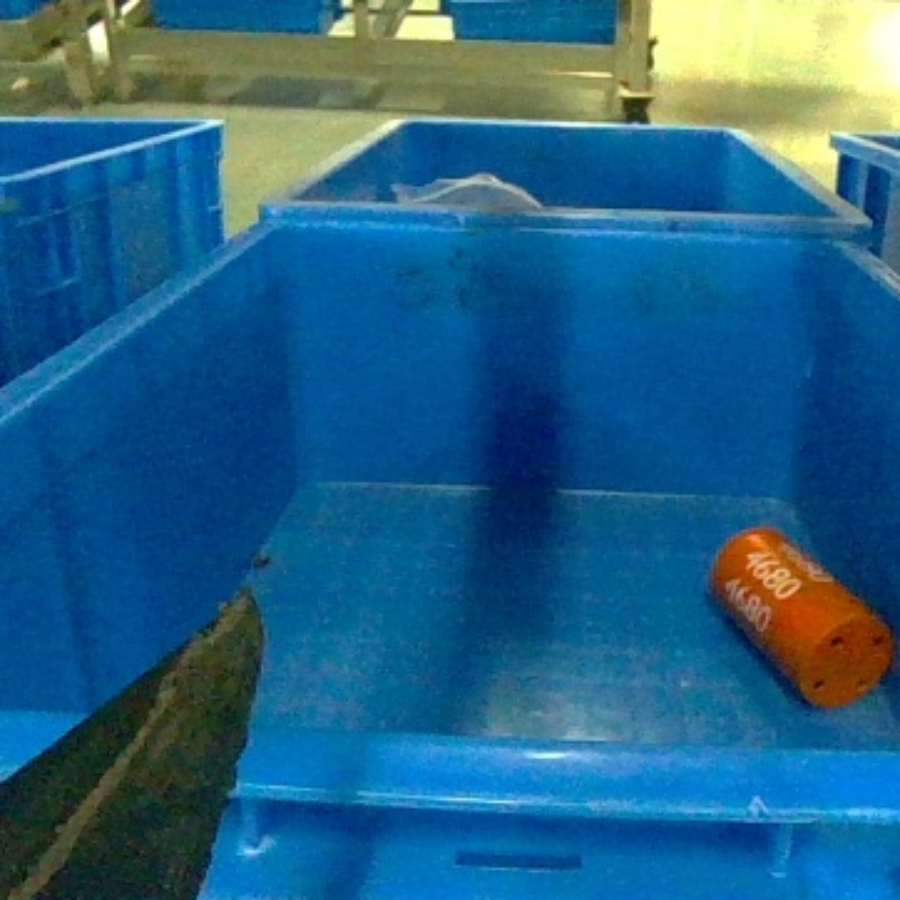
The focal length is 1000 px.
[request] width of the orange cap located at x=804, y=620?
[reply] 4.2 cm
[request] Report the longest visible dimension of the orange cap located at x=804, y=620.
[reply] 8.9 cm
